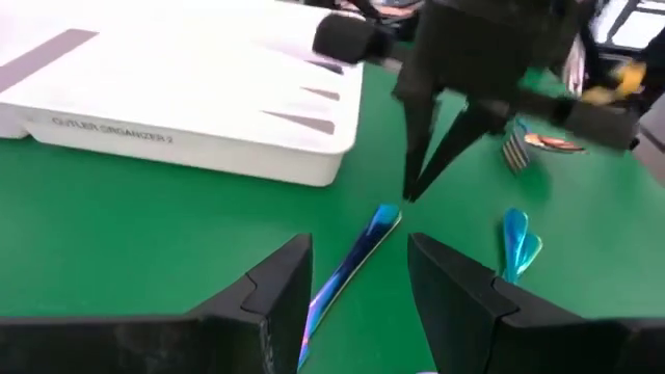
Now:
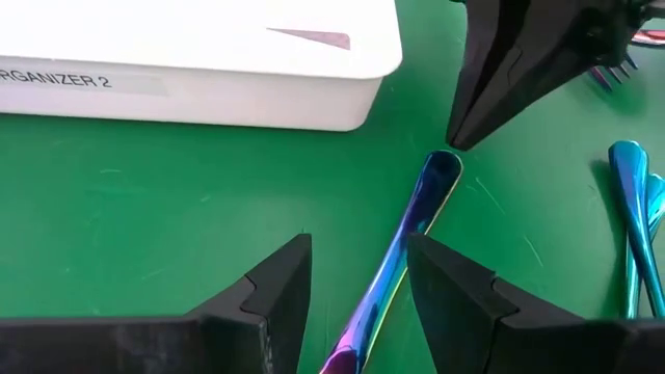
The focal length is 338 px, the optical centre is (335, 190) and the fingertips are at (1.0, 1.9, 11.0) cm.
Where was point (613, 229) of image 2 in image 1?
[496, 269]
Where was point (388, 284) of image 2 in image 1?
[333, 292]
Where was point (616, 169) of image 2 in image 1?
[505, 227]
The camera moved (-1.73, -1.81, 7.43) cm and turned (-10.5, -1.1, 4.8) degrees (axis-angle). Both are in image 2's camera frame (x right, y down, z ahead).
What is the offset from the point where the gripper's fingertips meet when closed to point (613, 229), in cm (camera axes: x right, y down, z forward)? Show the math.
Same point in image 1: (496, 269)
Lens distortion: small
With the camera's turn undone = (496, 269) rotated by (10.5, 1.1, -4.8) degrees = (504, 192)
Shift in x = 504 − 613 = -109 px
Pixels from centre = 504 − 335 = 169 px
Depth = (focal length × move right − pixels from centre × move ahead) ÷ shift = (338 × (-1.73) − 169 × 7.43) ÷ (-109) = (-584.74 − 1255.67) ÷ (-109) = -1840.41 ÷ (-109) = 16.9 cm
Right of the camera ≈ 14.1 cm
Down from the camera ≈ 2.0 cm
Offset = (right, down, depth) − fingertips = (14.1, 2.0, 16.9) − (1.0, 1.9, 11.0) = (13.1, 0.1, 5.9) cm
Between the fingers? no
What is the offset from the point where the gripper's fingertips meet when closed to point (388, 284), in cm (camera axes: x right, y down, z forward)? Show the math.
Same point in image 1: (333, 292)
Lens distortion: small
With the camera's turn undone = (333, 292) rotated by (10.5, 1.1, -4.8) degrees = (345, 227)
Shift in y = 227 − 284 = -57 px
Pixels from centre = 227 − 190 = 37 px
Depth = (focal length × move down − pixels from centre × move ahead) ÷ shift = (338 × (-1.81) − 37 × 7.43) ÷ (-57) = (-611.78 − 274.91) ÷ (-57) = -886.69 ÷ (-57) = 15.6 cm
Right of the camera = (x − centre x) × depth ÷ focal length = (388 − 335) × 15.6 ÷ 338 = 2.4 cm
Down from the camera = (y − centre y) × depth ÷ focal length = (284 − 190) × 15.6 ÷ 338 = 4.3 cm
Offset = (right, down, depth) − fingertips = (2.4, 4.3, 15.6) − (1.0, 1.9, 11.0) = (1.4, 2.4, 4.6) cm
Between the fingers? no
